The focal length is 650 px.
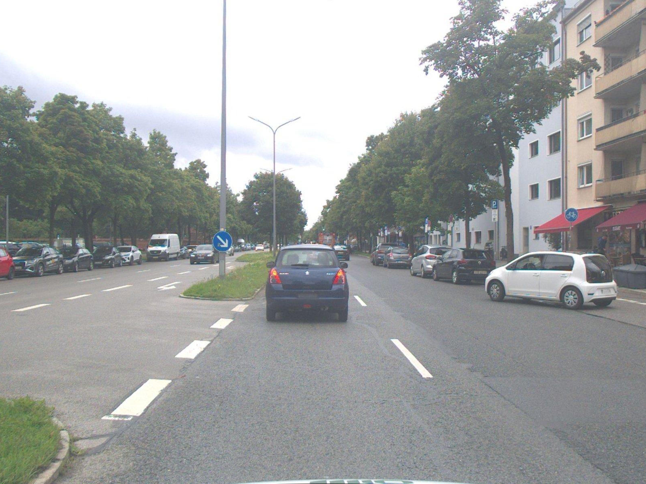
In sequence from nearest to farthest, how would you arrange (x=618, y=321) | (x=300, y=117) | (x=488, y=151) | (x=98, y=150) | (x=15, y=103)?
(x=618, y=321)
(x=488, y=151)
(x=15, y=103)
(x=98, y=150)
(x=300, y=117)

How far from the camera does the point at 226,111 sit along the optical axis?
19.6m

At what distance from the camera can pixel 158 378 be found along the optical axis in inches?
290

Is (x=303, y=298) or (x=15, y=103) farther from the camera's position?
(x=15, y=103)

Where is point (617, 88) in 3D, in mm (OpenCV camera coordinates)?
(15298, -7572, 33653)

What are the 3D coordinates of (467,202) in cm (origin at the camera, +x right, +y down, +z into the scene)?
(763, -200, 3430)

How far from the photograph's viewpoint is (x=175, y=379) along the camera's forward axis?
24.3ft

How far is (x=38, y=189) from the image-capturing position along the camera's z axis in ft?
113

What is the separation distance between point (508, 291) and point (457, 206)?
16.1m

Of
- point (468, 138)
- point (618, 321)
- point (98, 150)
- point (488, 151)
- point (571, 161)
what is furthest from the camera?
point (98, 150)

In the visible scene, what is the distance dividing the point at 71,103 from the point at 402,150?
24.7m

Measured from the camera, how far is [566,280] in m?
17.1

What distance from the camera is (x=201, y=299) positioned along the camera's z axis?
17240mm

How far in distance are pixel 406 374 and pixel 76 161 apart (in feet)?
136

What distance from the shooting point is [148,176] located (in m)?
53.0

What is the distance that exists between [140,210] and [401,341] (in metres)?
49.7

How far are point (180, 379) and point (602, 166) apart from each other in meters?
33.9

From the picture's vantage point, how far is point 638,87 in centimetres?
3317

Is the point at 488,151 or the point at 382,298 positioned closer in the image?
the point at 382,298

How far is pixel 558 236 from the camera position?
1595 inches

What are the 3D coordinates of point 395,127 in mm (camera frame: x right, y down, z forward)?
(5904, -8987, 53403)

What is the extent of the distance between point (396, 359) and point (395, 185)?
144ft
